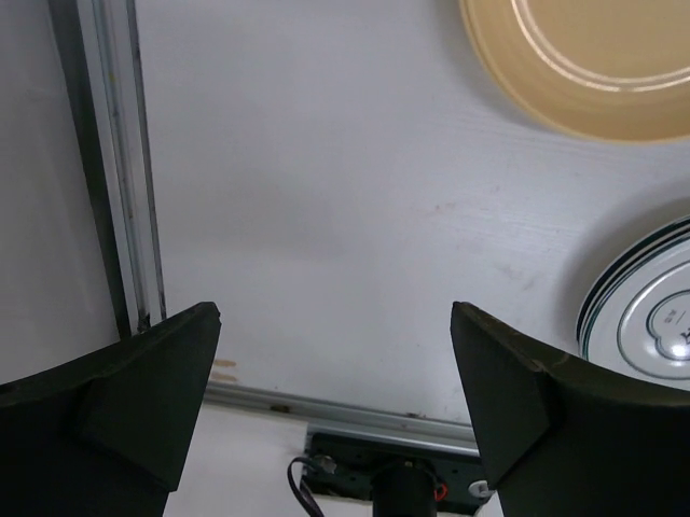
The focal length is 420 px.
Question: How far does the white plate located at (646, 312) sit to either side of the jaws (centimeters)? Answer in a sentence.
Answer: Laterally, the white plate located at (646, 312) lies away from the gripper tips by 22.2 centimeters to the right.

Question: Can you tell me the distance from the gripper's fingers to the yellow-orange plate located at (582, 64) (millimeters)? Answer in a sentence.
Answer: The gap from the gripper tips to the yellow-orange plate located at (582, 64) is around 201 millimeters.

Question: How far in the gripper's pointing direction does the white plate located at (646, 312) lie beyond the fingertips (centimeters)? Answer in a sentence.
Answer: Along the gripper's pointing direction, the white plate located at (646, 312) lies ahead of the fingertips by 8.0 centimeters.

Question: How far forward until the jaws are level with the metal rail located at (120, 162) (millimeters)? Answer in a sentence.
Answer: The along-axis distance from the fingertips to the metal rail located at (120, 162) works out to 192 millimeters.

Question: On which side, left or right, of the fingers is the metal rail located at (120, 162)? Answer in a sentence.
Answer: With the gripper as reference, the metal rail located at (120, 162) sits to the left.

